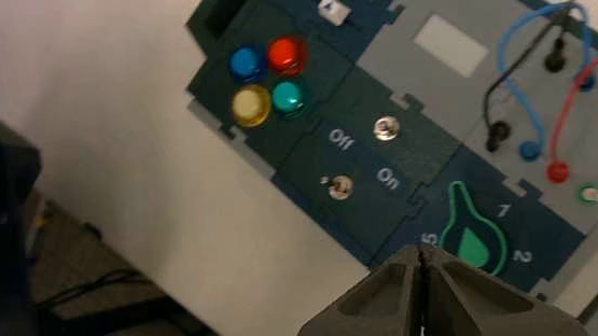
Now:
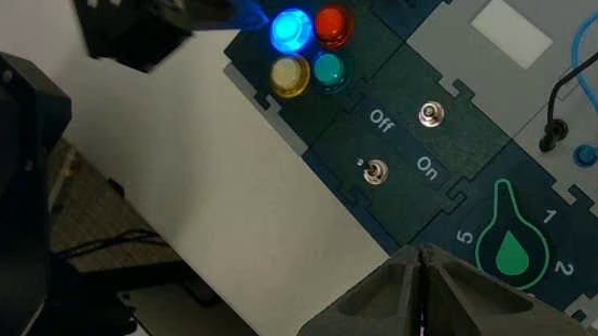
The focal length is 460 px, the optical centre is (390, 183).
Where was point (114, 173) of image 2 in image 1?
[89, 218]
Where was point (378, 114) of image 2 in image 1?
[338, 133]
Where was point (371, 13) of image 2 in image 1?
[321, 40]
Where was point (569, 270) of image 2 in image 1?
[527, 258]
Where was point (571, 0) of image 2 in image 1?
[501, 11]
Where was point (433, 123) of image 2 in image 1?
[389, 136]
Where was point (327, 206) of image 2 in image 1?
[301, 225]
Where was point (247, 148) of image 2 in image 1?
[219, 178]
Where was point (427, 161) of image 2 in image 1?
[387, 172]
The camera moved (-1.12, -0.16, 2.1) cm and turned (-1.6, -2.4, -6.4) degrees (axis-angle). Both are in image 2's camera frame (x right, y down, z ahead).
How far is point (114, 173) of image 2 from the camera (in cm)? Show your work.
Same point in image 1: (89, 218)
Lens distortion: small
Corrected for the turn = (89, 218) rotated by (1.6, 2.4, 6.4) degrees = (115, 173)
Disparity in x = 115 − 114 = 1 px, too small to triangulate
Estimated depth ≈ 49.6 cm
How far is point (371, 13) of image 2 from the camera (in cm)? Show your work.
Same point in image 1: (321, 40)
Lens distortion: small
Corrected for the turn = (321, 40) rotated by (1.6, 2.4, 6.4) degrees = (357, 21)
Disparity in x = 357 − 371 = -14 px
Pixels from centre = 357 − 390 = -33 px
Depth = (focal length × move right − pixels from centre × move ahead) ÷ disparity = (460 × (-1.12) − (-33) × 2.1) ÷ (-14) = (-515.2 − (-69.3)) ÷ (-14) = -445.9 ÷ (-14) = 31.8 cm
